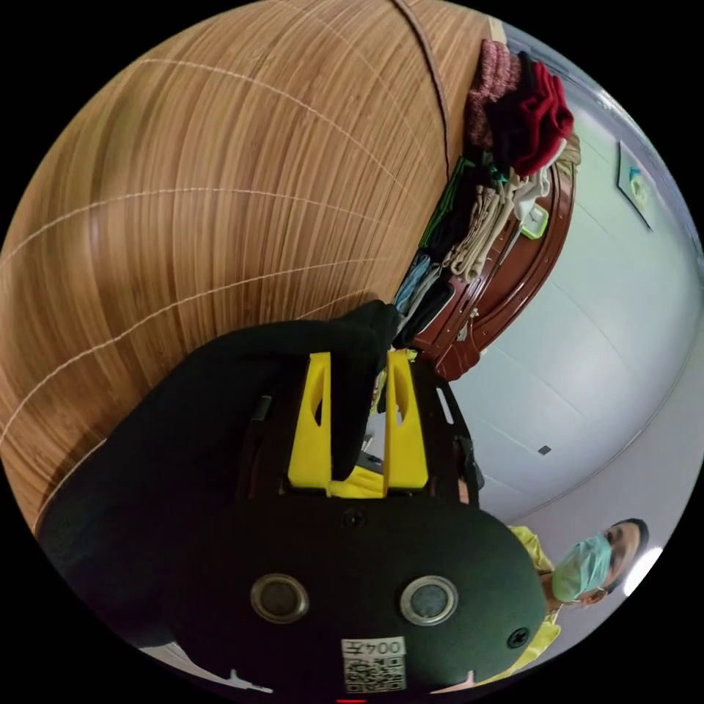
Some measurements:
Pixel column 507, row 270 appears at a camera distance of 105.2 centimetres.
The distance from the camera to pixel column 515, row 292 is 110.0 centimetres.
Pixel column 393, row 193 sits 25.0 centimetres from the camera.
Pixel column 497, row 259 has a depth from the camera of 94.0 centimetres.
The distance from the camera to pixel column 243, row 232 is 11.0 centimetres.
